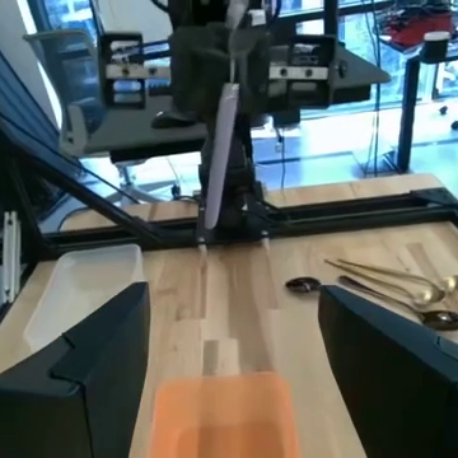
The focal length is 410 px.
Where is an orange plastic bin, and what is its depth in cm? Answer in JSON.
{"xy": [222, 415], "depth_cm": 43.3}
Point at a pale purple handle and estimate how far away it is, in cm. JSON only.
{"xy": [228, 103], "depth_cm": 25.6}
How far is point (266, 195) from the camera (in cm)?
82.9
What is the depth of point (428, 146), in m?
2.891
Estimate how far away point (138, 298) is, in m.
0.092
